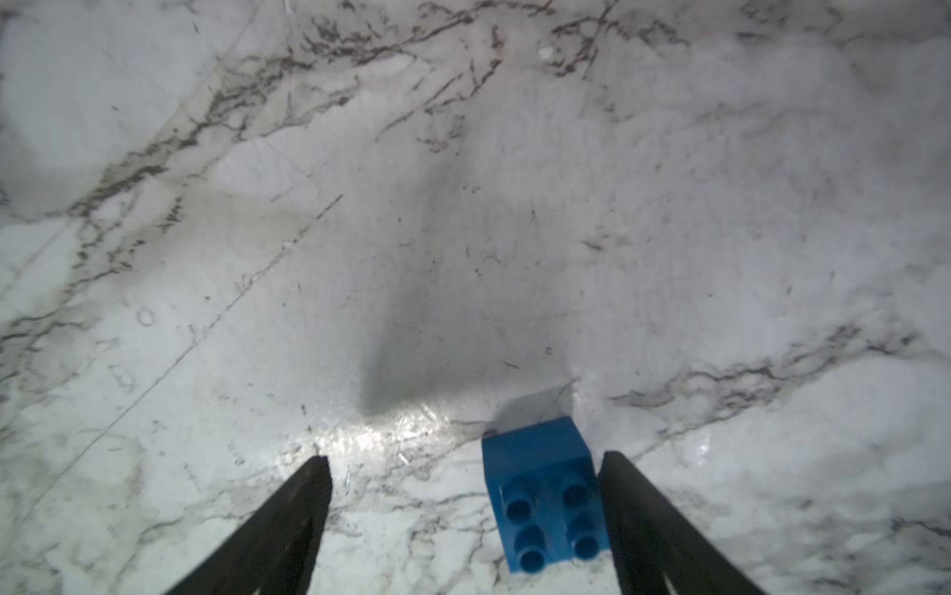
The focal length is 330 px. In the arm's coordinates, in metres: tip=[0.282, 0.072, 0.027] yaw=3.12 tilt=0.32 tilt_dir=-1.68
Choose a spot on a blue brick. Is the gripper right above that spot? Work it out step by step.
Blue brick: at (540, 469)
Where the gripper would land: (463, 436)
Offset right in the picture ≈ 0.021 m
Offset up in the picture ≈ 0.002 m
Picture right, in the arm's axes = (cos(yaw), sin(yaw)) = (cos(3.12), sin(3.12)) = (-1.000, 0.022)
Picture up, in the arm's axes = (-sin(yaw), cos(yaw)) = (-0.022, -1.000)
Move = offset right × picture right + offset up × picture up = 0.021 × (-1.000, 0.022) + 0.002 × (-0.022, -1.000) = (-0.021, -0.002) m
New position = tip + move = (0.282, 0.072) + (-0.021, -0.002) = (0.261, 0.070) m
Length of the move = √((-0.021)² + (-0.002)²) = 0.021 m
Lined up (within 0.02 m)? 0.021 ≥ 0.02, so no
